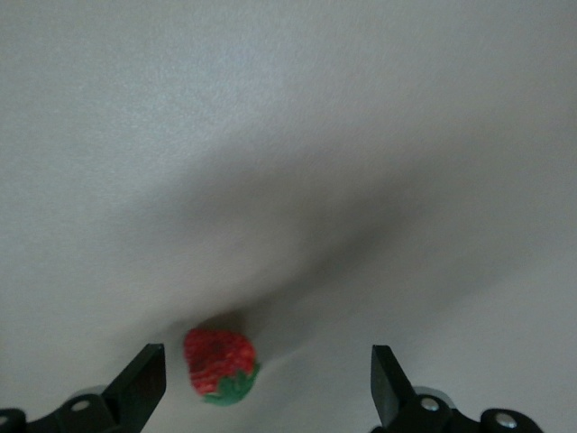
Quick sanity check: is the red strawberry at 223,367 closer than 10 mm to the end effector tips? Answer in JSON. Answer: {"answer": false}
